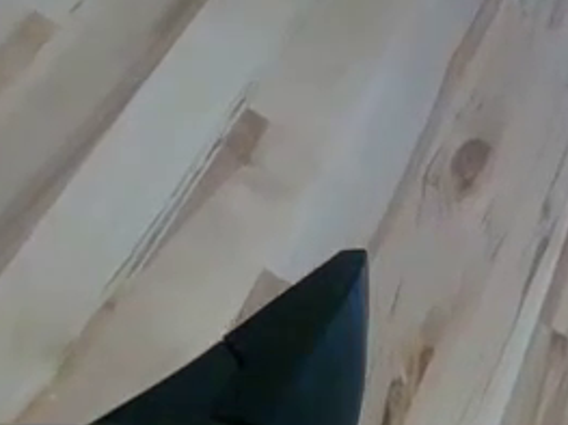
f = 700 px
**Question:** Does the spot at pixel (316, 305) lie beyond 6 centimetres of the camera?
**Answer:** Yes.

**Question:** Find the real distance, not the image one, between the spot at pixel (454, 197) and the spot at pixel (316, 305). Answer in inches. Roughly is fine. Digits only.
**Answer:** 11

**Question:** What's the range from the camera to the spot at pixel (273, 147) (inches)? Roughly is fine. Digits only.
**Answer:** 13

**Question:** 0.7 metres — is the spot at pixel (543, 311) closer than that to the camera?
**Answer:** Yes.

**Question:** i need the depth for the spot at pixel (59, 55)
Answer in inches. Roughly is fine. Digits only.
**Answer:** 13

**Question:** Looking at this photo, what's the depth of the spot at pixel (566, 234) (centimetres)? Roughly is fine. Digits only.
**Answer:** 36

